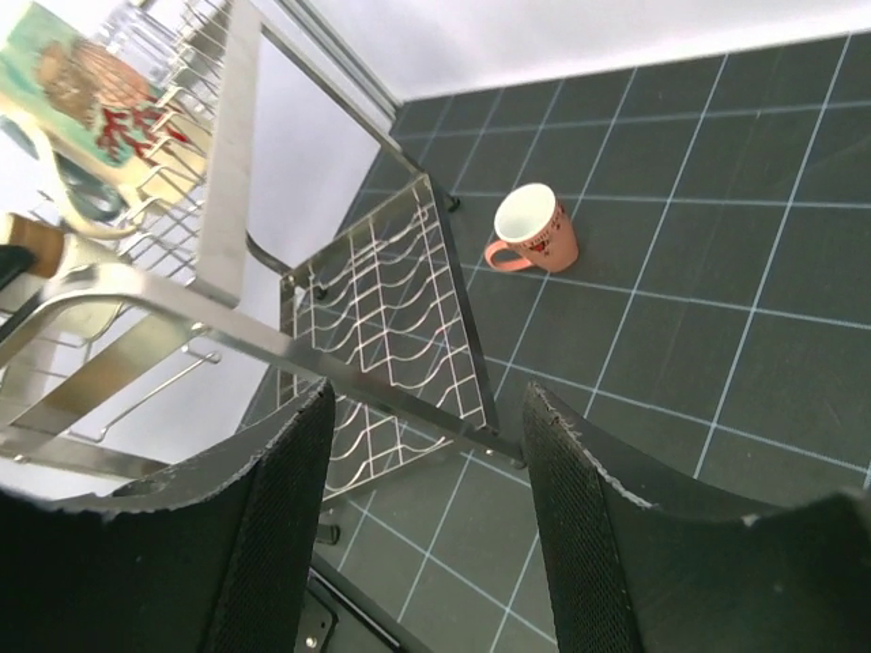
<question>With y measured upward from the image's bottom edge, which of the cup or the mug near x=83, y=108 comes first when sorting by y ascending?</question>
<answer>The cup.</answer>
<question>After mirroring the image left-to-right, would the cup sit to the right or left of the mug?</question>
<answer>Left.</answer>
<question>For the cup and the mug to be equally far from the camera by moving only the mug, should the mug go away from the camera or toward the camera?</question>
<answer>Away from the camera.</answer>
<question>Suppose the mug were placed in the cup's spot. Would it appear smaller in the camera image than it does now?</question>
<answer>Yes.</answer>
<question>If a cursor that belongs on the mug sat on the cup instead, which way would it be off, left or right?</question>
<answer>Right.</answer>
